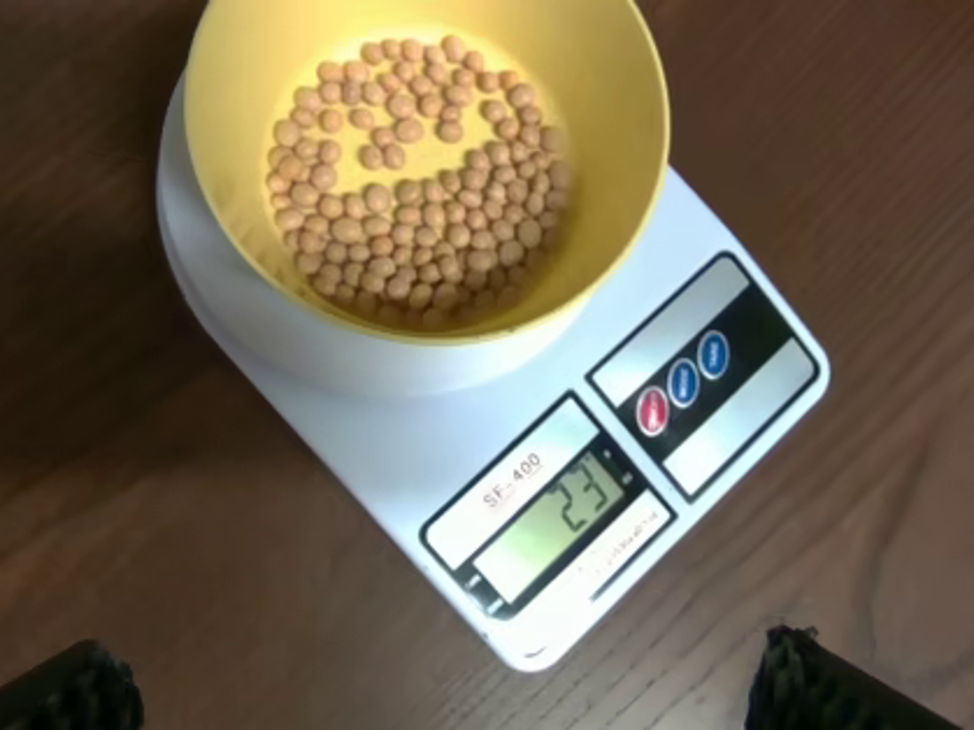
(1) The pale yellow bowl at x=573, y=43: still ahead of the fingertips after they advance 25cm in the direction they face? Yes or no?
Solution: no
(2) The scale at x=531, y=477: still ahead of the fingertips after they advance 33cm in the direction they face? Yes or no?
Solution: no
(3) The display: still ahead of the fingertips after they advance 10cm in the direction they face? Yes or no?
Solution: yes
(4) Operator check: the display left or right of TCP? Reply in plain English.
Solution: Relative to my fingers, the display is on my right.
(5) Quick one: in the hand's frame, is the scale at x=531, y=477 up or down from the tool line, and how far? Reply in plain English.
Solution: The up/down move of the end effector in its own frame that lines it up with the scale at x=531, y=477 is 5.0cm down.
